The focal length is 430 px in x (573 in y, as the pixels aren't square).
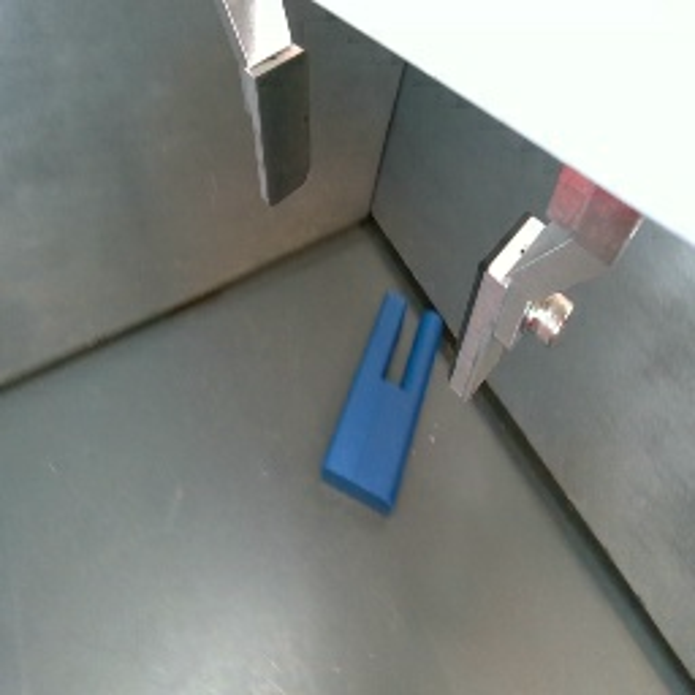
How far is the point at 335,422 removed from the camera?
0.802 ft

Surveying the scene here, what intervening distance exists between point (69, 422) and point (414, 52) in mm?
235

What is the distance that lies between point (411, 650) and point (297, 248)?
0.667ft

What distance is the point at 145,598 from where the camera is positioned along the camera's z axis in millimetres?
196

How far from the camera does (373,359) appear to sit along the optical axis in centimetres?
24.7

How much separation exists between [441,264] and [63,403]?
234mm

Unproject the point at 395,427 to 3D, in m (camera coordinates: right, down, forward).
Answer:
(0.030, 0.031, 0.228)

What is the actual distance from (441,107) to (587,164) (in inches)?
9.71

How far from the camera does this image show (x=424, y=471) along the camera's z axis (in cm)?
23.4

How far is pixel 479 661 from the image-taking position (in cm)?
19.2

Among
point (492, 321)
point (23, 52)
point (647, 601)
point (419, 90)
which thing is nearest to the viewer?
point (492, 321)

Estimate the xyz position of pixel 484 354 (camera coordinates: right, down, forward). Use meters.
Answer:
(0.040, 0.001, 0.118)

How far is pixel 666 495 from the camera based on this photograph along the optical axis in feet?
0.643

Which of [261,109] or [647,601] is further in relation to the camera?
[647,601]

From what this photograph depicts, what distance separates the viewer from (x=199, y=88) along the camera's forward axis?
0.842ft

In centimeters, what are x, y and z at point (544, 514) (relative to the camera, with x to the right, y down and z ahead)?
(11.0, 6.6, 22.6)

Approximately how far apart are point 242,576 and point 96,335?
5.51 inches

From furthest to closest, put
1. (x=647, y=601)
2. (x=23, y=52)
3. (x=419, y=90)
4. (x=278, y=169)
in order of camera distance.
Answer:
(x=419, y=90) > (x=23, y=52) > (x=647, y=601) > (x=278, y=169)

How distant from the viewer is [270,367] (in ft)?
0.848

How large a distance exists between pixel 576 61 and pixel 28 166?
0.265m

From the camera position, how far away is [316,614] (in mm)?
197

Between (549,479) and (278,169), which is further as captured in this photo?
(549,479)

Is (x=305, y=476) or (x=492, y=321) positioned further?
(x=305, y=476)
